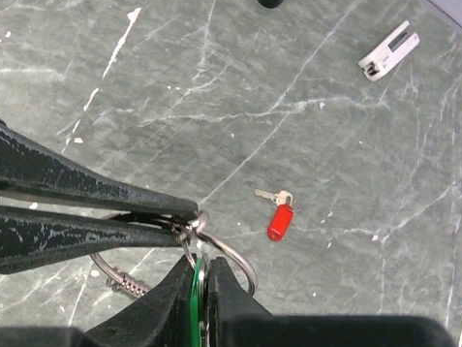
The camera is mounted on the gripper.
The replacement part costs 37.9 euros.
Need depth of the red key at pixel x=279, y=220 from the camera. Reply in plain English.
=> Roughly 18.5in.
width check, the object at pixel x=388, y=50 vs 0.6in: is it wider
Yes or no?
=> Yes.
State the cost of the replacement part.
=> 37.9 euros
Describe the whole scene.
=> Black gripper jaws reach in from the left, close to a metal ring, over a grey marble-patterned surface with white veins. A key with a red tag lies near the middle, and a small whitish object with a dark slot lies towards the upper right. Something with a bright green strip is at the bottom, among dark shapes.
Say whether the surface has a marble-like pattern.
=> Yes, it has a marble-like pattern.
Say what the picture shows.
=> The picture shows a gripper's black jaws by a metal ring above a grey marble-patterned surface, with a red-tagged key and a small whitish object lying on it.
